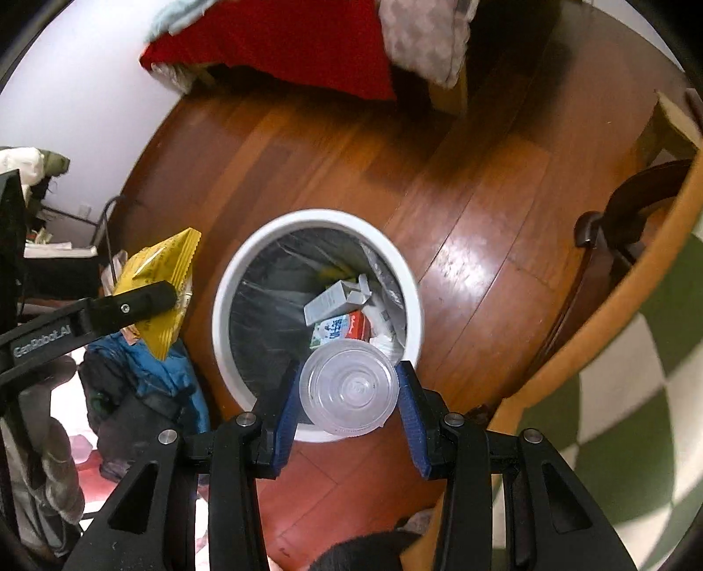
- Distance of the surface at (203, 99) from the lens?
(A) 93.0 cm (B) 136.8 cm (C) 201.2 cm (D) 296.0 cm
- A
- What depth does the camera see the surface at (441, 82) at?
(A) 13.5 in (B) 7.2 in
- A
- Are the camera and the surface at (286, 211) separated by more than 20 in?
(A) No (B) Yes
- B
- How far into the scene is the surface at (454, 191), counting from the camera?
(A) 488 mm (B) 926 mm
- A
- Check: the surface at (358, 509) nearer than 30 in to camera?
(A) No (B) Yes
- B
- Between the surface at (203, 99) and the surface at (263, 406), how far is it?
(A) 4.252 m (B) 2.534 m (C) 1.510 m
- C
